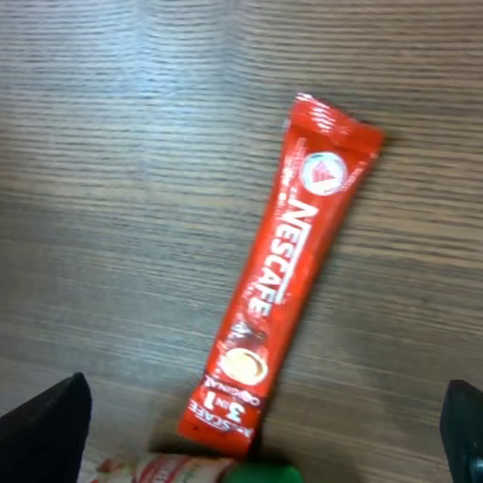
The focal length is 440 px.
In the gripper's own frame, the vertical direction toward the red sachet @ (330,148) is up.
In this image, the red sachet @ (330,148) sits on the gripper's right.
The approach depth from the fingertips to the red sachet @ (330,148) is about 3.1 inches.
